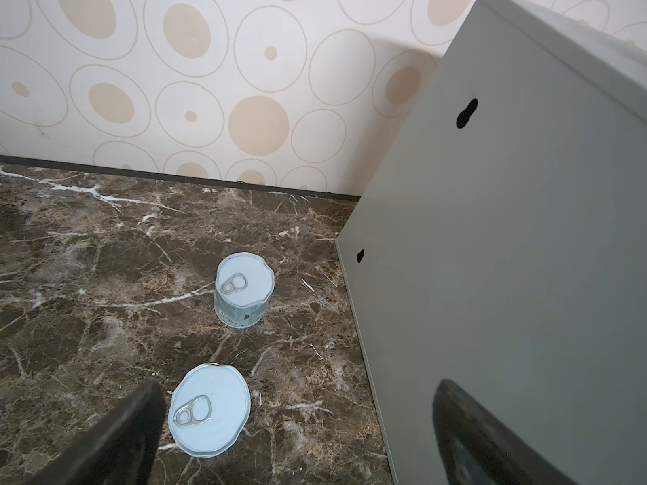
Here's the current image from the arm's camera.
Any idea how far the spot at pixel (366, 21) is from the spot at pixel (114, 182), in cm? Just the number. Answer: 44.7
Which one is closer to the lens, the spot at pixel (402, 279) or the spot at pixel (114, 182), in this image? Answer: spot at pixel (402, 279)
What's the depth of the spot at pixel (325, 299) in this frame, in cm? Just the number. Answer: 43.1
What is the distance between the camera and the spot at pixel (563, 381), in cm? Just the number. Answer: 17.5
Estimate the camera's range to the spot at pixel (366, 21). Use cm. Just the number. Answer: 38.2
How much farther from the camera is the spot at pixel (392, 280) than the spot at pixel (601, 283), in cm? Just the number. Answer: 17.6
